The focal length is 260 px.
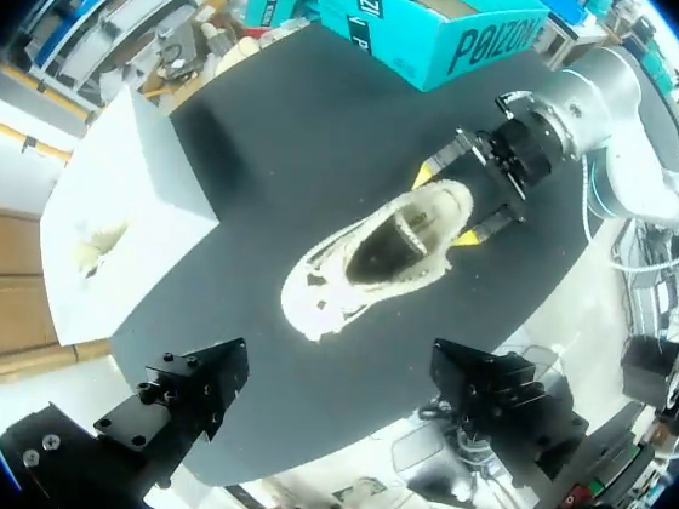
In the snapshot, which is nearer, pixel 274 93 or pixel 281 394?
pixel 281 394

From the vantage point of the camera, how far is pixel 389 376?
1.028ft

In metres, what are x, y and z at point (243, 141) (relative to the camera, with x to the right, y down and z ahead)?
(-0.179, -0.212, 0.423)

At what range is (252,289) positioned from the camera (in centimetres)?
36.4

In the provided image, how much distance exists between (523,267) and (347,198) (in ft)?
0.970

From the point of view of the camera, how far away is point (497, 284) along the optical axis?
32.1 centimetres

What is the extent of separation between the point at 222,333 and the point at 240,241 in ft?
0.486

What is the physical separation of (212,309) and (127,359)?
0.864 feet

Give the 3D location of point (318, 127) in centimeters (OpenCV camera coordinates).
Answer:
(-3.6, -22.2, 41.1)

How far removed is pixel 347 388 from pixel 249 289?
0.662 ft

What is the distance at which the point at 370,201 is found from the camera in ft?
1.221

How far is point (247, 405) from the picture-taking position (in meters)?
0.323

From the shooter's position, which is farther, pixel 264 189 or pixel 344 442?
pixel 264 189

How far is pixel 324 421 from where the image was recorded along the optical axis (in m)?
0.308

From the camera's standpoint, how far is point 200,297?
36.9cm

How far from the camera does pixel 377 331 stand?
33.0cm
